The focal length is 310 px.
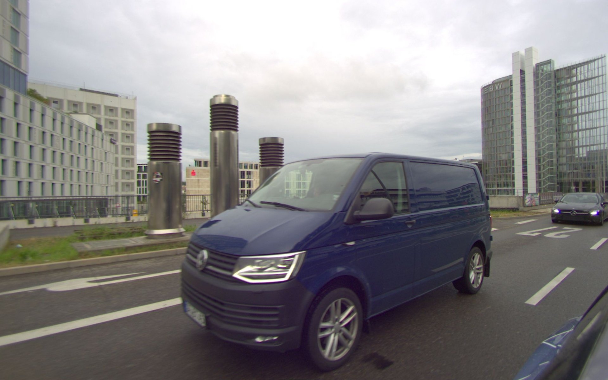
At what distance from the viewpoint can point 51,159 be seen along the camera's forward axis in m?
57.1

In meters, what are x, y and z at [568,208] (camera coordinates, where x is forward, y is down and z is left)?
(14.16, 0.96, -12.09)

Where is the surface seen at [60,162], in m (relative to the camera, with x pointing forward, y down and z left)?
(60.22, -4.37, 45.89)

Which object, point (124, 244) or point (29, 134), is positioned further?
point (29, 134)

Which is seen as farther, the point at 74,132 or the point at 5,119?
the point at 74,132

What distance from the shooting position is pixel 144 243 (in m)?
7.79

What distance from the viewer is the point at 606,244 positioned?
849 centimetres

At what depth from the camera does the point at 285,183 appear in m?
4.37

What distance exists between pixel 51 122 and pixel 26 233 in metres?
59.2

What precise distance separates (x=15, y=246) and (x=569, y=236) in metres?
15.6

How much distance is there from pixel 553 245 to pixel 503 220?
23.2 ft

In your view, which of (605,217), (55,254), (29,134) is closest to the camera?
(55,254)

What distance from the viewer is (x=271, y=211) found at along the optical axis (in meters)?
3.12

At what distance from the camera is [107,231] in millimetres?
9688

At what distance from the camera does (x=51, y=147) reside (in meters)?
57.3

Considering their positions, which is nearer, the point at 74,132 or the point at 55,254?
the point at 55,254

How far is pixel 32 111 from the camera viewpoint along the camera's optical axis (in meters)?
52.2

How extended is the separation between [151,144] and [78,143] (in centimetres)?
7350

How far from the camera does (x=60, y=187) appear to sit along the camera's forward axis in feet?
197

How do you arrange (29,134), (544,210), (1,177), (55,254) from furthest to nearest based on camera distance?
(29,134) > (1,177) > (544,210) > (55,254)

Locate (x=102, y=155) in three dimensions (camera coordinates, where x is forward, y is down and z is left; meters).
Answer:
(79.70, -7.56, 50.17)

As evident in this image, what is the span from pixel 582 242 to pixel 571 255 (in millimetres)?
2600

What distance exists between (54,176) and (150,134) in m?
64.8
